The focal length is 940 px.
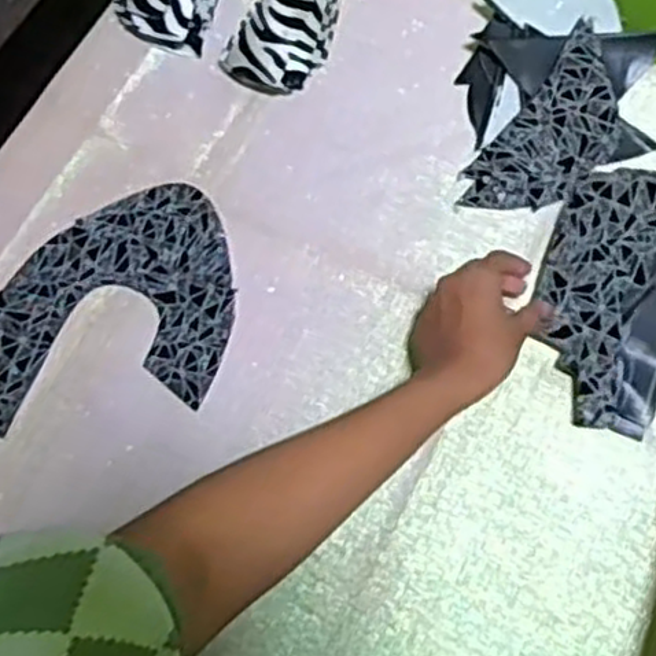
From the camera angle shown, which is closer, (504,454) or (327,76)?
(504,454)

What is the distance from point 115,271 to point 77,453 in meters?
0.144

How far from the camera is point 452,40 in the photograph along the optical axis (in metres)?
0.780

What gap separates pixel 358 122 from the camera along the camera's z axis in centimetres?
78.8

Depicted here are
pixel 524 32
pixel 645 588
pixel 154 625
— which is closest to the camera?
pixel 154 625

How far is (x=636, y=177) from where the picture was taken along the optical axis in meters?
0.687

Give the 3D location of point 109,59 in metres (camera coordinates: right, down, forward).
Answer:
(-0.185, -0.228, 0.795)

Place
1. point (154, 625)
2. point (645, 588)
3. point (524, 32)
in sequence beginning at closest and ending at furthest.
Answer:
point (154, 625), point (645, 588), point (524, 32)

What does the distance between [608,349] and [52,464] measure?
1.368 ft

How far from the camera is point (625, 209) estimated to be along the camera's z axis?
26.92 inches

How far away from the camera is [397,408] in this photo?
0.551m

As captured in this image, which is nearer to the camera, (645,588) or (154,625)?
(154,625)

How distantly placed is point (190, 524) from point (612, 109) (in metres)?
0.484

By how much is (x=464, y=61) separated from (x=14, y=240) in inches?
15.67

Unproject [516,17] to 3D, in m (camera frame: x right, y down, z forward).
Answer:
(0.154, -0.254, 0.740)

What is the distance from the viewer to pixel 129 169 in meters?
0.791

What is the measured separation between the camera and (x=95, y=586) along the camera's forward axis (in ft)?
1.227

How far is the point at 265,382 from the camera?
736 mm

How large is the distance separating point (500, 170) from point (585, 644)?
13.85 inches

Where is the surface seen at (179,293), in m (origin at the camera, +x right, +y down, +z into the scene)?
(-0.116, -0.029, 0.757)

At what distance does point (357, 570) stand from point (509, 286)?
0.235 meters

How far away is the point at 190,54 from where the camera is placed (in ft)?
2.624

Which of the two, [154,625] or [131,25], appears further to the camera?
[131,25]
